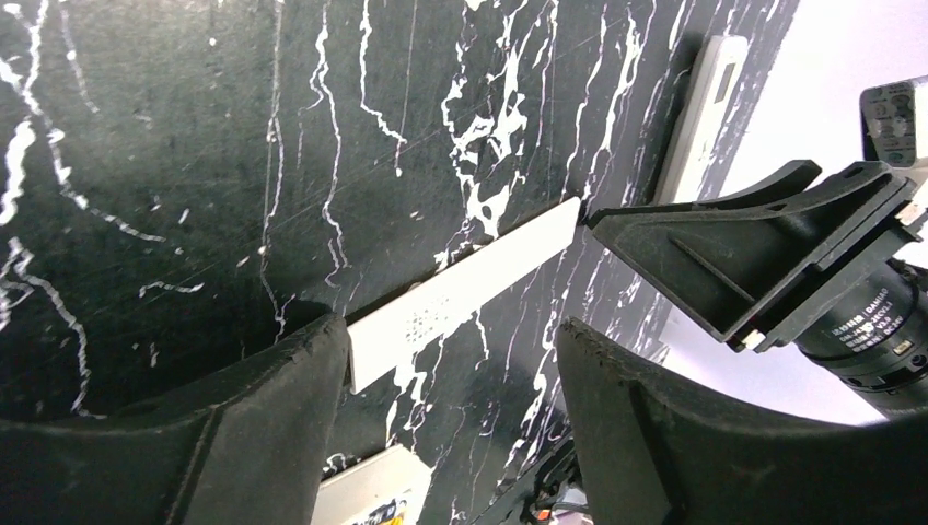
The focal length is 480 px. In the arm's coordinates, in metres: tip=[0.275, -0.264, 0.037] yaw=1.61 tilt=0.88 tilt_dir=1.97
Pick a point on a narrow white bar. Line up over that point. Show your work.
Narrow white bar: at (439, 303)
Where the gripper would land: (391, 290)
Offset right in the picture ≈ 0.019 m
Offset up in the picture ≈ -0.016 m
Picture right, in the arm's axes = (cos(yaw), sin(yaw)) = (cos(1.61), sin(1.61)) = (-0.039, 0.999)
Picture up, in the arm's axes = (-sin(yaw), cos(yaw)) = (-0.999, -0.039)
Move = offset right × picture right + offset up × picture up = 0.019 × (-0.039, 0.999) + (-0.016) × (-0.999, -0.039) = (0.015, 0.020) m
New position = tip + move = (0.275, -0.264) + (0.015, 0.020) = (0.290, -0.244) m
Distance to move = √(0.015² + 0.020²) = 0.025 m
Already lined up (within 0.02 m)? 0.025 ≥ 0.02, so no
